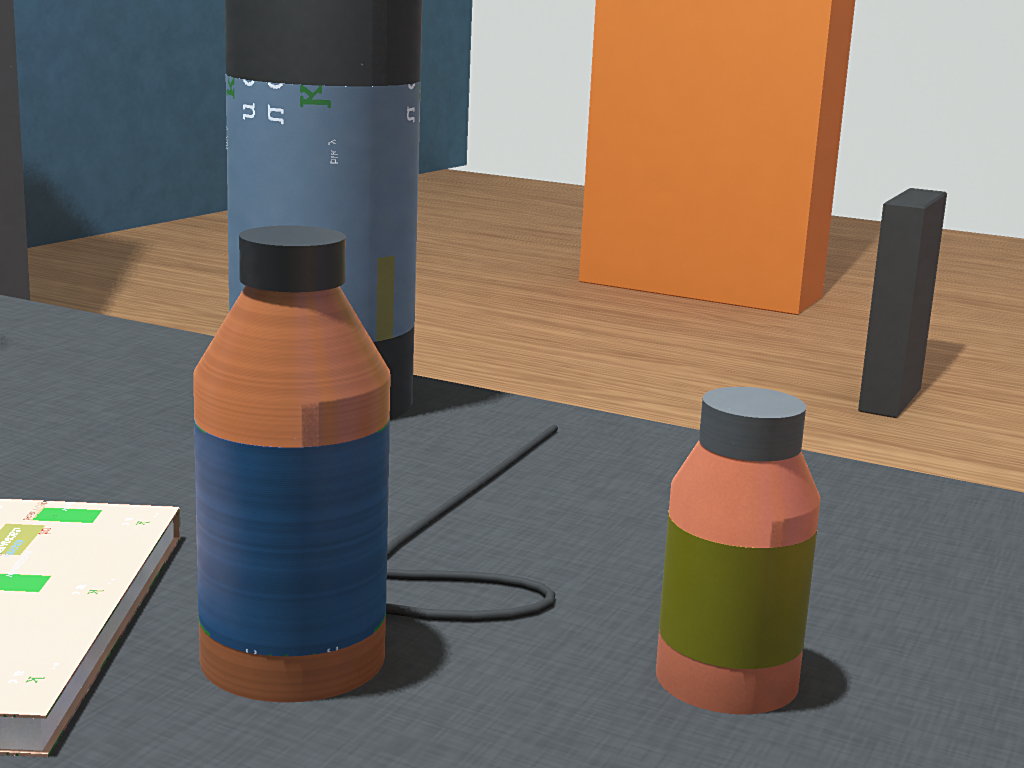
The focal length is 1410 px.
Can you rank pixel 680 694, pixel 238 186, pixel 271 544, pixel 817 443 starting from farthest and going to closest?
1. pixel 817 443
2. pixel 238 186
3. pixel 680 694
4. pixel 271 544

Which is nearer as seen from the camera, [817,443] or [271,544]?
[271,544]

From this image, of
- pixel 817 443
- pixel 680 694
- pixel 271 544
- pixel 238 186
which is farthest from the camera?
pixel 817 443

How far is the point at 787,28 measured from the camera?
131.97 inches

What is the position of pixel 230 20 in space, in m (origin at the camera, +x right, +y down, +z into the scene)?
(-0.123, -0.159, 0.614)

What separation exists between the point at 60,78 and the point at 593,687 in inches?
148.40

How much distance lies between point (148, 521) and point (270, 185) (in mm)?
179

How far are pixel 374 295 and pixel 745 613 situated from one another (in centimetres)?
28.5

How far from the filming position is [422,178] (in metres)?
5.365

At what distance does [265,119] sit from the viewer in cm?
60.9

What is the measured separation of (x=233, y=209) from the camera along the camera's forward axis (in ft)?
2.090

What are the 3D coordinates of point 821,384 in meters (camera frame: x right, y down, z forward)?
(0.647, 0.001, 2.938)

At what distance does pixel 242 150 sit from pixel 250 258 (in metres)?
0.246

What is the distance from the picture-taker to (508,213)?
4720 millimetres

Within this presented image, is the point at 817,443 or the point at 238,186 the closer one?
the point at 238,186

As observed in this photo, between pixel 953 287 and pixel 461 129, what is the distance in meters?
2.391

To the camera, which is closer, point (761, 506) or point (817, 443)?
point (761, 506)

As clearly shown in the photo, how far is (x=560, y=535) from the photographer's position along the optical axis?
539mm

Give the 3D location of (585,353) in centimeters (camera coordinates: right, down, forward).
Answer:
(16.1, -6.7, 308.7)

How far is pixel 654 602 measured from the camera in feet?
1.596

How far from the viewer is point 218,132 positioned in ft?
14.568

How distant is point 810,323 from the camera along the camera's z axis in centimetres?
344.0

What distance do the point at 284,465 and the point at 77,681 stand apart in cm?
9.2
